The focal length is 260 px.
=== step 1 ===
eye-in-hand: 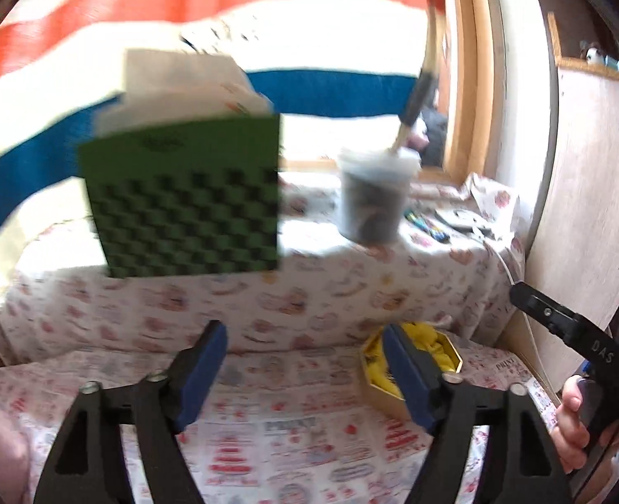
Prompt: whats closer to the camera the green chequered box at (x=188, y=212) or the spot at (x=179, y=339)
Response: green chequered box at (x=188, y=212)

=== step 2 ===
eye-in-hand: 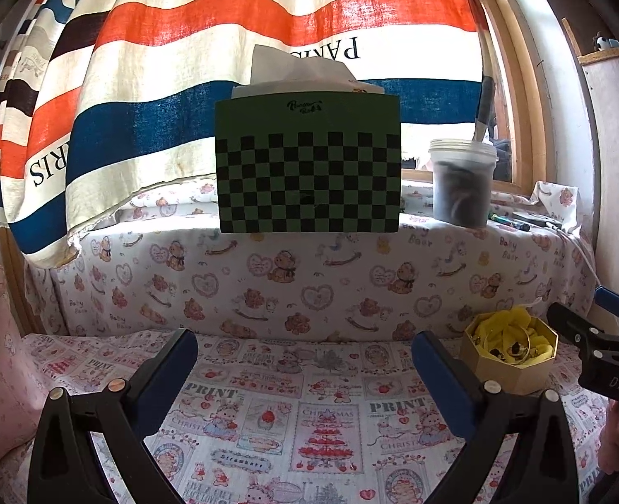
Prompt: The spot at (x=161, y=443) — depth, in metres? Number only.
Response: 0.133

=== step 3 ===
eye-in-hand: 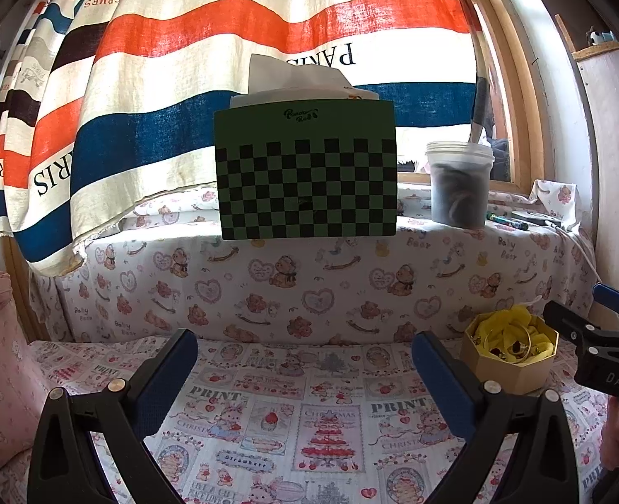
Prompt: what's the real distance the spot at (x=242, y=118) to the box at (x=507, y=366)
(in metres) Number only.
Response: 0.337

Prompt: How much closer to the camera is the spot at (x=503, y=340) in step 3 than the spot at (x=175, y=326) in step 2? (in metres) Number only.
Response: 0.070

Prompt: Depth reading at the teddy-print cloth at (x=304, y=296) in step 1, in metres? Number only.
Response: 0.269

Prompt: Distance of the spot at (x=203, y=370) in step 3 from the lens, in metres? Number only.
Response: 0.241

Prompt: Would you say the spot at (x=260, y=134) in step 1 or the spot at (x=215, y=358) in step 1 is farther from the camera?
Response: spot at (x=260, y=134) in step 1

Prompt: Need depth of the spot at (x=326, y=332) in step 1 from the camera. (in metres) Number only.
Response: 0.305

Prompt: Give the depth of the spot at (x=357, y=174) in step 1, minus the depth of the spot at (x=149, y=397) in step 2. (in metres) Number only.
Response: 0.184

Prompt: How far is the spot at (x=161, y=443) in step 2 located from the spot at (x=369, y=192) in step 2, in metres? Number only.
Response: 0.281

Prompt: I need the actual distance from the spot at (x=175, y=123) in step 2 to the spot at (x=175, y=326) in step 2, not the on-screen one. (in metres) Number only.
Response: 0.256

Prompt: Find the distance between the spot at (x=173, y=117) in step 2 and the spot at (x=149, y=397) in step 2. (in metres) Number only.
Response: 0.268

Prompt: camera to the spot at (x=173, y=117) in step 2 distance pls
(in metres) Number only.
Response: 0.220

